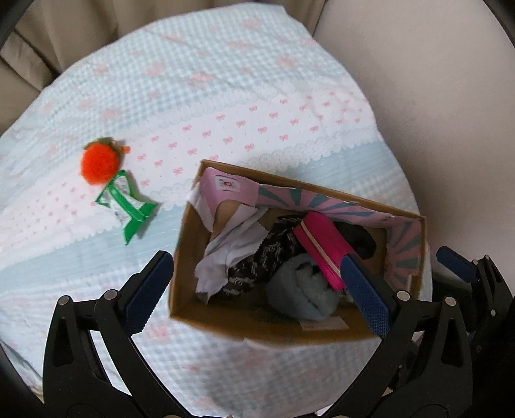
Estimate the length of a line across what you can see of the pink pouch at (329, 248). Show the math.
Actual span ~ 4.6 cm
Edge pixels: (313, 260), (344, 238)
Span in the image = sqrt((344 - 313)**2 + (260 - 238)**2) = 38 px
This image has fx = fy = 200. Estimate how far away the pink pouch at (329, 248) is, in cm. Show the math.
Distance from the camera = focal length * actual span / span in the image = 200 * 4.6 / 38 = 24.2 cm
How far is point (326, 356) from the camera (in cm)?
26.3
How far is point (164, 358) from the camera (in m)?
0.234
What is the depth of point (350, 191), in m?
0.342
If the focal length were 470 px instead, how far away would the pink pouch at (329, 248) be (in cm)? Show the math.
Distance from the camera = focal length * actual span / span in the image = 470 * 4.6 / 38 = 56.9 cm
